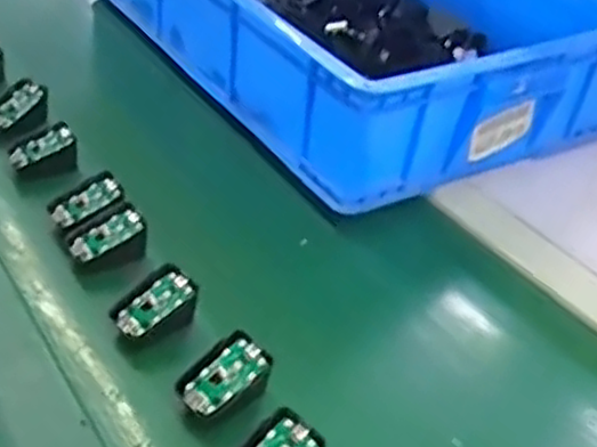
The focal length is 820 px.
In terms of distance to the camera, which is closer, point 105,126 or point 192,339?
point 192,339

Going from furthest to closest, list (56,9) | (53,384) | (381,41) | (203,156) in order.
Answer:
(56,9)
(381,41)
(203,156)
(53,384)

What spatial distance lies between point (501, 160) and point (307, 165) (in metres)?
0.23

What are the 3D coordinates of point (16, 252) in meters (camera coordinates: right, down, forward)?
(-0.251, 0.026, 0.709)

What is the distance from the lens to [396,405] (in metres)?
0.67

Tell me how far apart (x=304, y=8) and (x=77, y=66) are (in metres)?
0.30

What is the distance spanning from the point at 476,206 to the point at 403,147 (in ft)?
0.35

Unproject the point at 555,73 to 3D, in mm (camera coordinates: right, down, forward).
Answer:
(249, -147, 822)

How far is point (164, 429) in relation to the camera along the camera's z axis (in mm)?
594

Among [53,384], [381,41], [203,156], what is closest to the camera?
[53,384]

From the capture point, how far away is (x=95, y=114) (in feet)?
2.87

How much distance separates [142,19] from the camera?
1.05 m

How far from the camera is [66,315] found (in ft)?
2.19

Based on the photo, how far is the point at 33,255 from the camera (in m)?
0.72

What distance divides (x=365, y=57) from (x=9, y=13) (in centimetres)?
48.7

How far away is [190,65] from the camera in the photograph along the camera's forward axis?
3.189 feet

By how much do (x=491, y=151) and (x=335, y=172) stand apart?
20.1 cm

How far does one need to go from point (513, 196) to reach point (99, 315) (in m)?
0.43

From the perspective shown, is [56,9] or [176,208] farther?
[56,9]

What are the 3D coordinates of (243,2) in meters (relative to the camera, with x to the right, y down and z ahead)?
(-0.057, -0.229, 0.838)

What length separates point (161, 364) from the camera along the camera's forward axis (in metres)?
0.64

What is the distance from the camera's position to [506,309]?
2.377ft

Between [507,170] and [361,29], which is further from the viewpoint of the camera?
[361,29]
